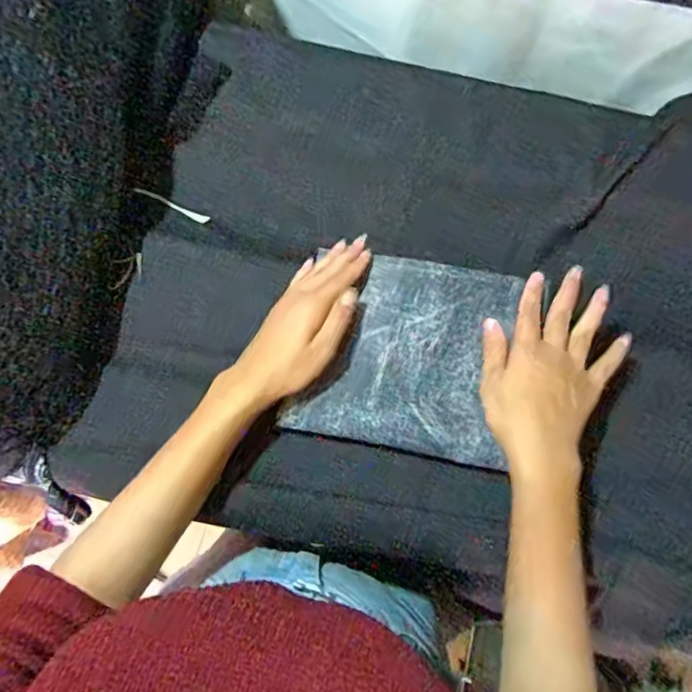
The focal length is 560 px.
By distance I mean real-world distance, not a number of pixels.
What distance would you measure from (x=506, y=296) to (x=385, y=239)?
0.462 feet

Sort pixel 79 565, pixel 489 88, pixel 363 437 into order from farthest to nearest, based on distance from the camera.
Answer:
pixel 489 88 → pixel 363 437 → pixel 79 565

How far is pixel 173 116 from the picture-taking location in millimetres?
532

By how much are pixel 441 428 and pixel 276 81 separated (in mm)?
380

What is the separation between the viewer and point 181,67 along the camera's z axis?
1.773ft

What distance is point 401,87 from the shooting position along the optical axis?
1.834ft

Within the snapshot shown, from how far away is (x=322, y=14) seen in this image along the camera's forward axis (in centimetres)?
78.2

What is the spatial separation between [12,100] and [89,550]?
35.3 cm

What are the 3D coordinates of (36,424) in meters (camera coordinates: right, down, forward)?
(-0.251, 0.064, 0.454)

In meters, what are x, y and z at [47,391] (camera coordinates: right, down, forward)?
(-0.244, 0.037, 0.459)

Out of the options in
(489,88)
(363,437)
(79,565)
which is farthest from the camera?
(489,88)

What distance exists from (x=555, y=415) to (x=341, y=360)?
0.561 ft

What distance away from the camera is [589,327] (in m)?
0.448

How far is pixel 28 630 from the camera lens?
34.0 cm

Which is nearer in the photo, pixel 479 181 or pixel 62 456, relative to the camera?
pixel 62 456

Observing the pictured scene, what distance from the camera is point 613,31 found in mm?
675

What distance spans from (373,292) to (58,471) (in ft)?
0.990

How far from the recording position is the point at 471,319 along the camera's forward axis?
46.9 cm

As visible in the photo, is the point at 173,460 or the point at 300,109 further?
the point at 300,109

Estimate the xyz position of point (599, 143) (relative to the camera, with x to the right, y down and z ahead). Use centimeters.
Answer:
(24.0, -19.2, 53.1)

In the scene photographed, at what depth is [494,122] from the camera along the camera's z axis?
54.3 cm

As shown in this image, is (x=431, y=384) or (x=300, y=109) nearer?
(x=431, y=384)

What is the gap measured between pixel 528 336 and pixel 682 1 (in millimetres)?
479
